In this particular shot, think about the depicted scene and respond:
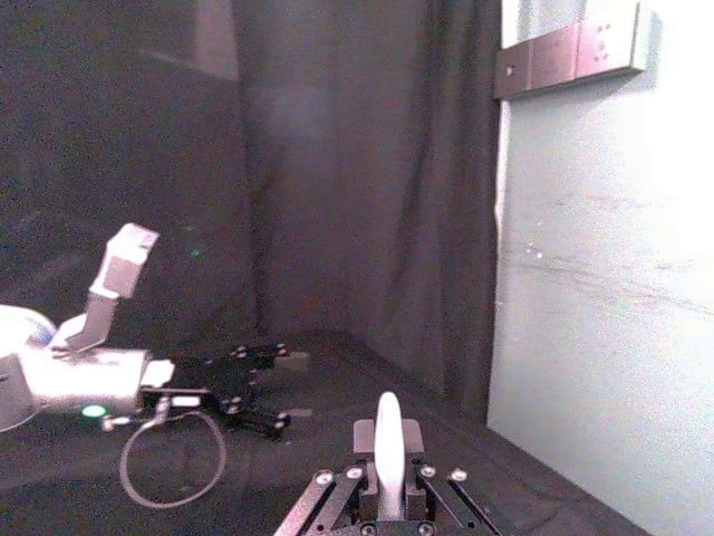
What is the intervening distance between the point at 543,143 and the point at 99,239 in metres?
0.797

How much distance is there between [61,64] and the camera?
68.1 cm

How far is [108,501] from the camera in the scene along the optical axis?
0.416 meters

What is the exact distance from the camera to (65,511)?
402mm

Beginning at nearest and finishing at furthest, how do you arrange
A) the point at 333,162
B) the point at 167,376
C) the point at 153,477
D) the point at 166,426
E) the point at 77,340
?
the point at 77,340 < the point at 167,376 < the point at 153,477 < the point at 166,426 < the point at 333,162

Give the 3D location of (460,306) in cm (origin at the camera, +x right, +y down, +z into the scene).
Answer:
(21.3, 7.7, 90.2)

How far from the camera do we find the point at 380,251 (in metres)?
0.895

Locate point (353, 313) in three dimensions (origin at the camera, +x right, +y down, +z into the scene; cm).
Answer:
(-0.7, 9.2, 92.3)

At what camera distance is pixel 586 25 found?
0.661 m

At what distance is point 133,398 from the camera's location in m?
0.377

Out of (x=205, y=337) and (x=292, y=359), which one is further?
(x=205, y=337)

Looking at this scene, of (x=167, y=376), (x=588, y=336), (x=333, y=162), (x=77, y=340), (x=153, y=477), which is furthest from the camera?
(x=333, y=162)

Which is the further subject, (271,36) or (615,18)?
(271,36)

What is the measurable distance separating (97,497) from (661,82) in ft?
2.803

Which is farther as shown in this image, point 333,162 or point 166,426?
point 333,162

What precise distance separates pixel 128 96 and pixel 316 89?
0.315m

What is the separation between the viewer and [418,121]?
85.0 centimetres

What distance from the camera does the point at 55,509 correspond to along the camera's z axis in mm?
406

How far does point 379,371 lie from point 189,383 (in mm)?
381

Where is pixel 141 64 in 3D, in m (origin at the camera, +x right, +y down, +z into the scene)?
(-0.350, -0.333, 0.707)

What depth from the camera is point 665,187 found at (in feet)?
2.023

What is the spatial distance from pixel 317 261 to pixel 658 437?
635mm

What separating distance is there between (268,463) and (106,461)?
177mm
